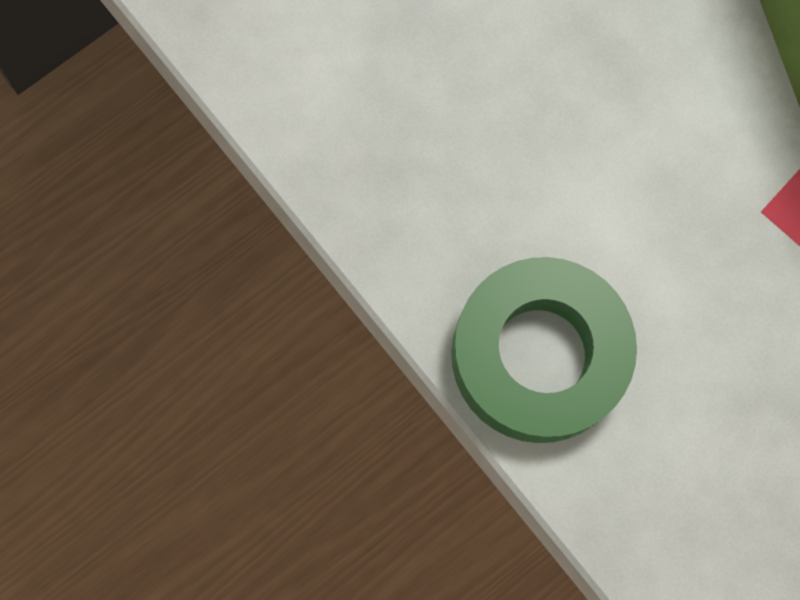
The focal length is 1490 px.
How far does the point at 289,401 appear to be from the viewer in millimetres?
1311

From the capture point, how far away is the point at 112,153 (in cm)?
135.3

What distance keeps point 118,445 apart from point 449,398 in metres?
0.832

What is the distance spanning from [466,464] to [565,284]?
816mm

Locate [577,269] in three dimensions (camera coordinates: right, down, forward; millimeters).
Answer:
(60, -10, 505)

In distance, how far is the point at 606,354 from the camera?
49.9 cm

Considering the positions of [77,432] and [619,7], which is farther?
[77,432]

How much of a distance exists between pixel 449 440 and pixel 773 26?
2.640ft

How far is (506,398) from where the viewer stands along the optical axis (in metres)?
0.495

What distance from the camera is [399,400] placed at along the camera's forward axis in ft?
4.316

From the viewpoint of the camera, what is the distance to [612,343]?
0.500 m

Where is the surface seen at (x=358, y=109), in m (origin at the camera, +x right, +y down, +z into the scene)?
(-0.015, -0.068, 0.534)

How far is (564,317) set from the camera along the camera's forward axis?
51.9 centimetres

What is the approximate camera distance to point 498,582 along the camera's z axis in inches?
50.62

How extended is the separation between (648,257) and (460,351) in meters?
0.080

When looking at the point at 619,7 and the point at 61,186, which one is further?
the point at 61,186

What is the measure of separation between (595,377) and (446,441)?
2.686ft

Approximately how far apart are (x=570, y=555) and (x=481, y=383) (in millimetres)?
67

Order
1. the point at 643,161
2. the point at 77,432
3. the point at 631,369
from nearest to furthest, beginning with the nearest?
the point at 631,369 < the point at 643,161 < the point at 77,432

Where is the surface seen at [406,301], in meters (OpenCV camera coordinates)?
(0.002, 0.001, 0.520)

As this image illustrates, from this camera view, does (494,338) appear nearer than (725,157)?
Yes

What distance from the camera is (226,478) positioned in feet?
4.249

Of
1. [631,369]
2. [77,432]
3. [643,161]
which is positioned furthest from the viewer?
[77,432]
